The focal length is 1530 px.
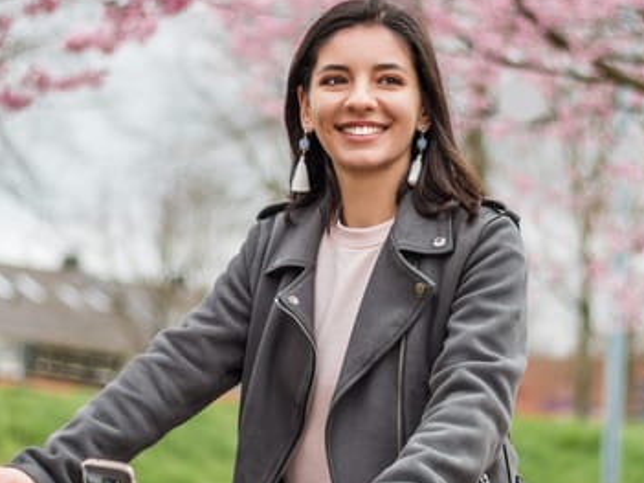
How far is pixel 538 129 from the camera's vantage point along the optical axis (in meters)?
11.8

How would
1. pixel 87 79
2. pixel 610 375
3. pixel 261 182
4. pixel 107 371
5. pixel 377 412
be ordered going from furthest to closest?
pixel 107 371
pixel 261 182
pixel 610 375
pixel 87 79
pixel 377 412

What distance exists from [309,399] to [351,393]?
105 mm

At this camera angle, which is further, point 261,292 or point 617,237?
point 617,237

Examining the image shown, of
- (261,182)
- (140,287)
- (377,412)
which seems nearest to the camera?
(377,412)

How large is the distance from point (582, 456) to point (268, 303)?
501 inches

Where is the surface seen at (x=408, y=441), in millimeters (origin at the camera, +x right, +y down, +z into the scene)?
(123, 284, 2171)

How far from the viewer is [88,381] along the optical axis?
4952 centimetres

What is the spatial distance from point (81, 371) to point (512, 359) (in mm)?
47967

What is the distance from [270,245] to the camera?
8.63 feet

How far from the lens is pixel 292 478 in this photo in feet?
8.16

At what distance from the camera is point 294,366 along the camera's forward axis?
245 centimetres

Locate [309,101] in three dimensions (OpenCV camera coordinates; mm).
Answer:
(-22, -239, 2627)

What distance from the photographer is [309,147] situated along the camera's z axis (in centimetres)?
271

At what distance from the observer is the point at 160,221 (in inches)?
1338

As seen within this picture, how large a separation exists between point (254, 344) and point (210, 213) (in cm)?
3006

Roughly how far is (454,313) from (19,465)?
27.5 inches

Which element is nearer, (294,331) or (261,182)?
(294,331)

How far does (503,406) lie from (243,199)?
25754 millimetres

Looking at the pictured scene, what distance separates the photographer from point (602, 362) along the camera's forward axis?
43.5 m

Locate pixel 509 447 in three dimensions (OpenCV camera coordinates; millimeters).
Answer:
(308, 338, 2511)

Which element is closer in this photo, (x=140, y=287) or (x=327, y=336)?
(x=327, y=336)

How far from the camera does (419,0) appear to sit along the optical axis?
980cm
